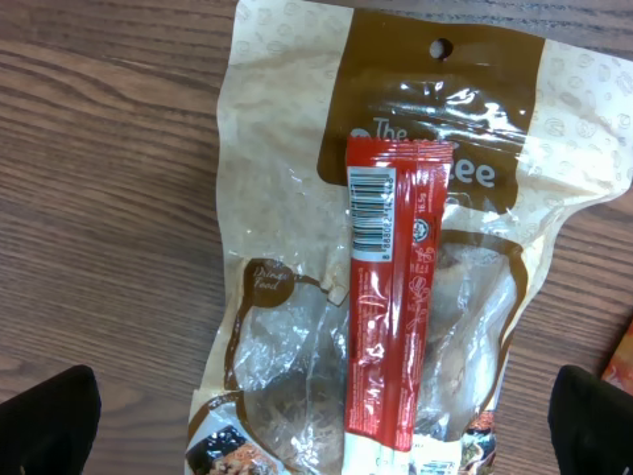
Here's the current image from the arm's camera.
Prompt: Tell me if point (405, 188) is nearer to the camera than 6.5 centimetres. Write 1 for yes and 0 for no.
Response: 0

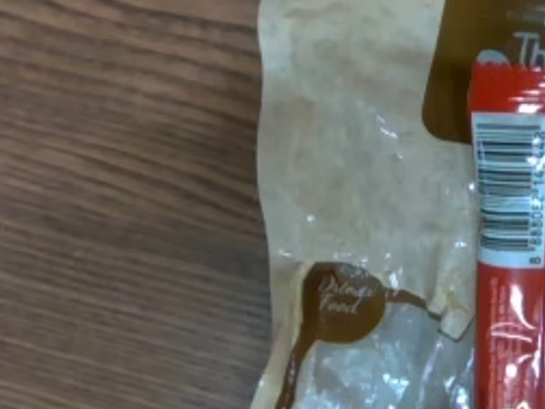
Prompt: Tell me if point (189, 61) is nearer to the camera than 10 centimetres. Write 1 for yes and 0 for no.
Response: 0

